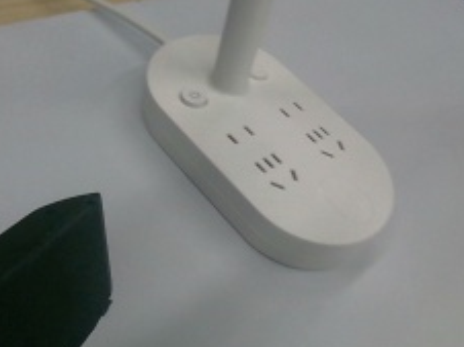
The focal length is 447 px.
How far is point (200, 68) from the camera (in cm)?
28.0
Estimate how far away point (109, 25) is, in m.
0.33
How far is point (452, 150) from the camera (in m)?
0.36
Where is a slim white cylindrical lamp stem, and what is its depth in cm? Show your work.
Position in the image: (253, 3)
Edges: (229, 3), (267, 14)
Apparent size = √((267 − 229)² + (14 − 3)²) = 40 px
True size ≈ 2.0 cm
Distance = focal length × true size / apparent size = 447 × 2.0 / 40 = 22.4 cm
